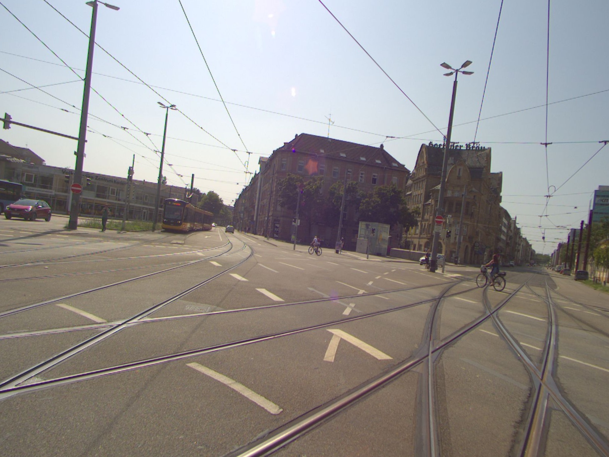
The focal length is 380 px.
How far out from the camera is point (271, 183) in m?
76.8

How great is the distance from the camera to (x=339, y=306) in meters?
8.53

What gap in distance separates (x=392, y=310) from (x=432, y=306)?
2061 mm

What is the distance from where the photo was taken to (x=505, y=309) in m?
11.7

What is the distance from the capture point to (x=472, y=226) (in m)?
77.9

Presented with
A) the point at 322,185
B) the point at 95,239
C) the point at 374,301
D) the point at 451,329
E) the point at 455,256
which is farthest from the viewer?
the point at 455,256

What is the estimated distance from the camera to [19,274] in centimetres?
759

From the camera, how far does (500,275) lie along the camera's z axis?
18154 millimetres

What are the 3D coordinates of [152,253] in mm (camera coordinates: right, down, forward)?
(-6308, 992, 15679)

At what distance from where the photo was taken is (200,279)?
9943 mm

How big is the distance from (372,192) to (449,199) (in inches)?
844

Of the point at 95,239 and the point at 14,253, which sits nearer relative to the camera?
the point at 14,253

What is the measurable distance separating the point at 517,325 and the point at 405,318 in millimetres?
3174

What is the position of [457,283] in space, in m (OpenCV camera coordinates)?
(8.40, 2.91, 20.47)

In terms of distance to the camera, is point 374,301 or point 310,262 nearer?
point 374,301

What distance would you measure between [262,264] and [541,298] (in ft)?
42.5

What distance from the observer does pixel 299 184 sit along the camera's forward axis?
58413mm

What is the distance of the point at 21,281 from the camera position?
278 inches

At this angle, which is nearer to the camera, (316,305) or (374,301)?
(316,305)

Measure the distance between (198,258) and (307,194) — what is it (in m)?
40.6

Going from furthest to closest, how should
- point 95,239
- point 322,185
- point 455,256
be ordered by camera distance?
point 455,256 → point 322,185 → point 95,239

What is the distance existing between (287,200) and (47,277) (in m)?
50.2

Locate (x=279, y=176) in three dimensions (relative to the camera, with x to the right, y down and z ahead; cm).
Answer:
(-446, -900, 6784)
